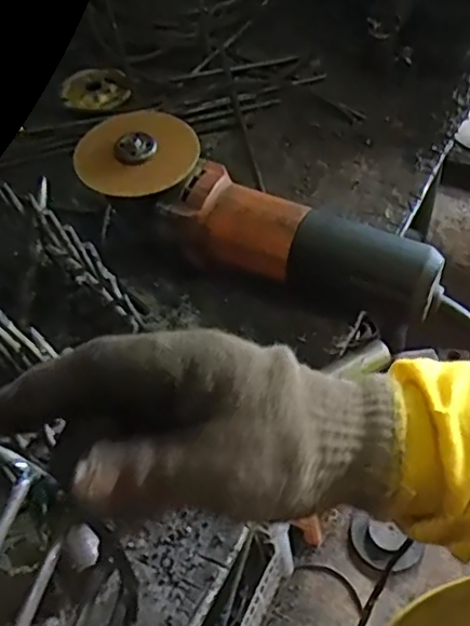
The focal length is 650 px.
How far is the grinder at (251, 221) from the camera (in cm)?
48.7
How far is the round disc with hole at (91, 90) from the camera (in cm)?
65.0
